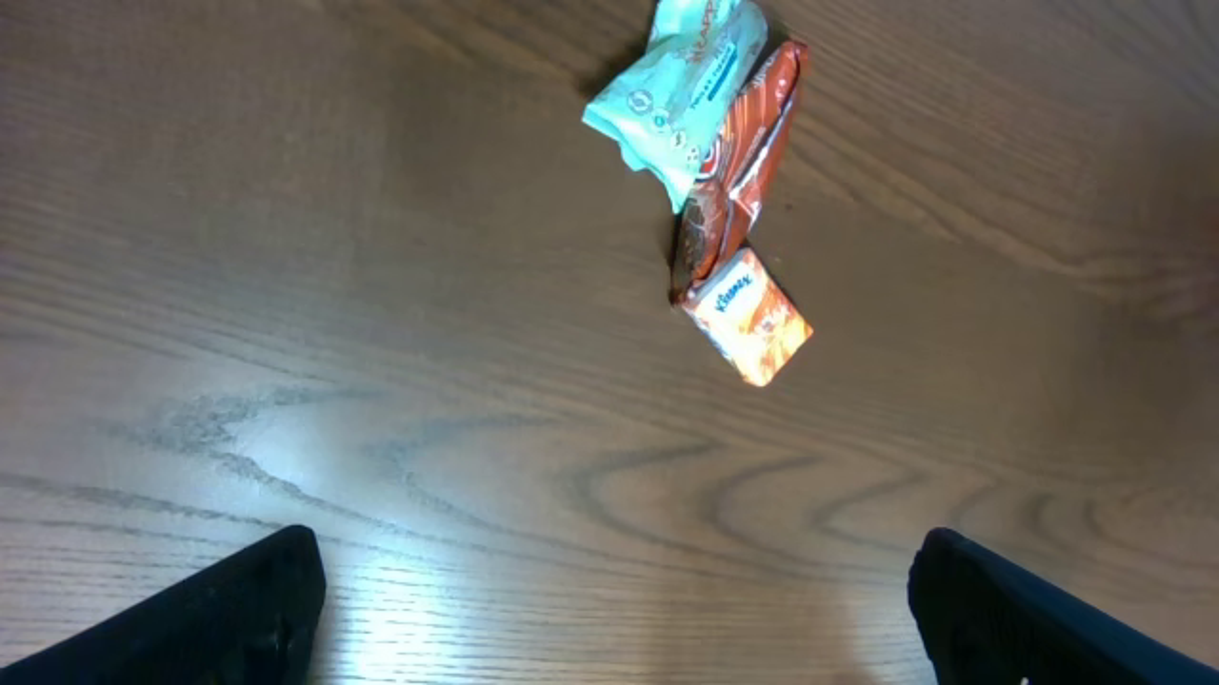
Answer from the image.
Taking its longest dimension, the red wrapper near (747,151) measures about 16 cm.
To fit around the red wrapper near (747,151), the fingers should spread 4 cm.
